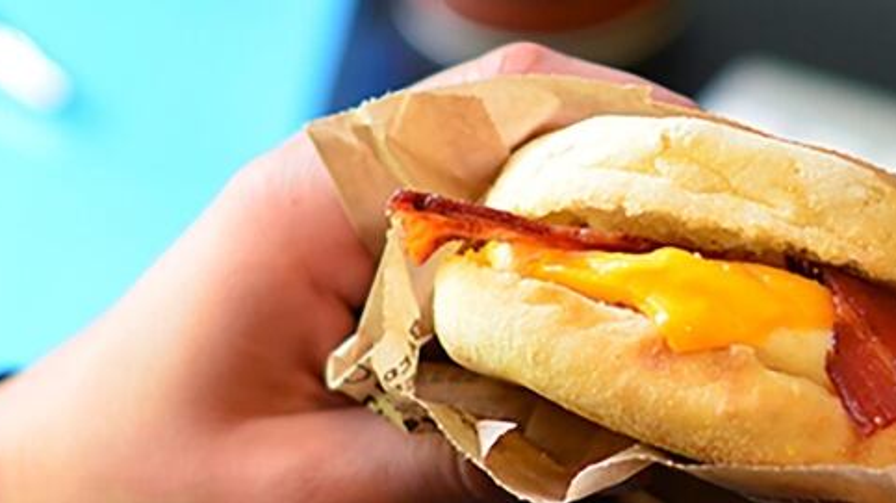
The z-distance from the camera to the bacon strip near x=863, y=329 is 45.5 cm.
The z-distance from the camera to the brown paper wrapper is 48.5 cm.
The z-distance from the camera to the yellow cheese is 44.7 cm.
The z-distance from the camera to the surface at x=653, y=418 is 44.3 cm.
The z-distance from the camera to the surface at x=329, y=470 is 52.1 cm.
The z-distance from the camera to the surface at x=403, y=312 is 47.7 cm.
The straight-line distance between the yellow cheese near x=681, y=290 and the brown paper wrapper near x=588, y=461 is 5.0 cm.
